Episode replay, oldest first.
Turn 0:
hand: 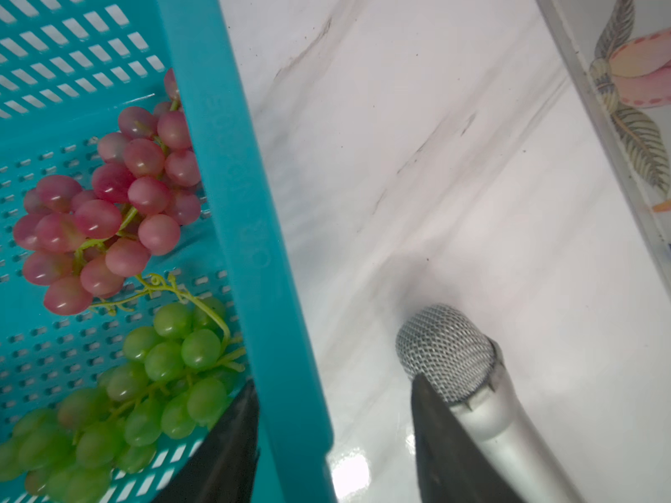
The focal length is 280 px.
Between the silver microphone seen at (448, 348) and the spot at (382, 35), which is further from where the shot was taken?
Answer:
The spot at (382, 35).
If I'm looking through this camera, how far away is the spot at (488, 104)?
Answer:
About 0.18 metres.
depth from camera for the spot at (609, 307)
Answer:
About 0.18 metres.
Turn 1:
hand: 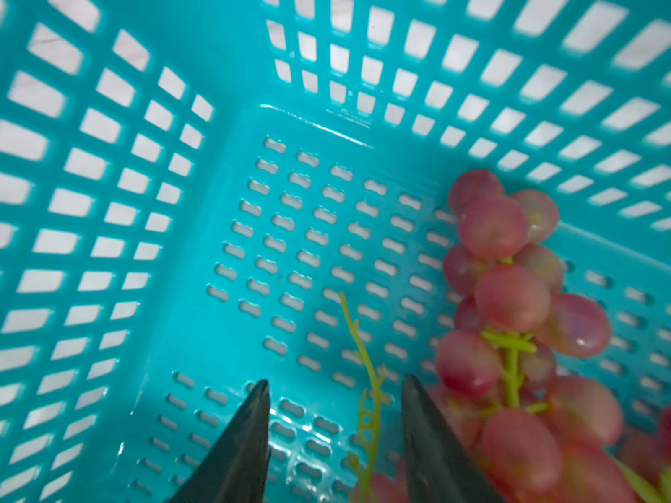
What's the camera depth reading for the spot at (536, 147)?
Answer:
About 0.09 metres.
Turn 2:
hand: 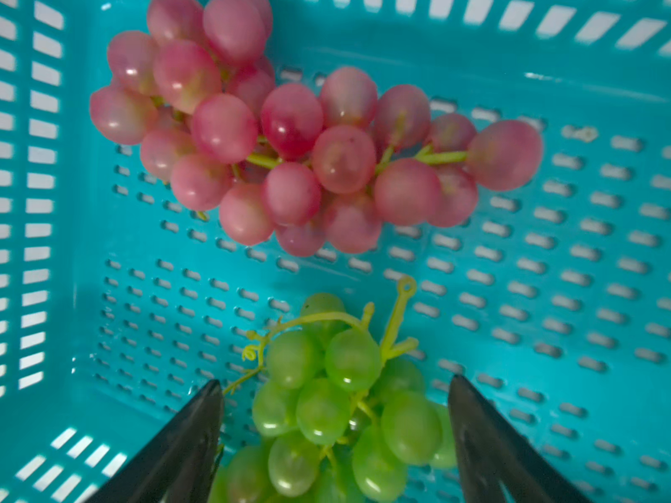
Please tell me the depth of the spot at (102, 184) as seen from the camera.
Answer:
About 0.14 metres.
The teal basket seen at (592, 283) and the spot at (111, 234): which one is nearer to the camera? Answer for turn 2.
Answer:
The teal basket seen at (592, 283).
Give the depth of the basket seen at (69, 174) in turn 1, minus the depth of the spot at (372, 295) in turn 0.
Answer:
-0.11 metres.
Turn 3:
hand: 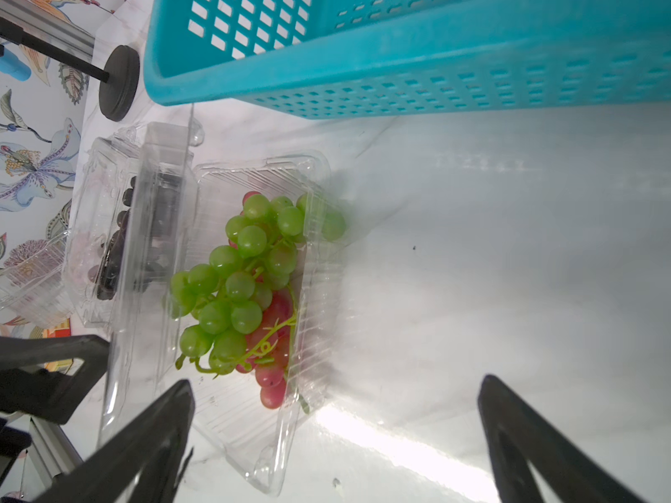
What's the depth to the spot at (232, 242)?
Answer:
About 0.20 metres.
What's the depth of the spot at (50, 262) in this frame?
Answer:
About 0.58 metres.
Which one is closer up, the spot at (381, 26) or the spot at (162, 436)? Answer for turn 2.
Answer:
The spot at (162, 436).
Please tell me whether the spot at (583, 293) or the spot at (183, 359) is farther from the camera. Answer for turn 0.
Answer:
The spot at (583, 293).
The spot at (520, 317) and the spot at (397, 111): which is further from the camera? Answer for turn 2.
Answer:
The spot at (520, 317).
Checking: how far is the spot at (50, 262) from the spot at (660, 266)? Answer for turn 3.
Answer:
About 0.87 metres.
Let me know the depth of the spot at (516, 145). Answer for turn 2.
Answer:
About 0.08 metres.
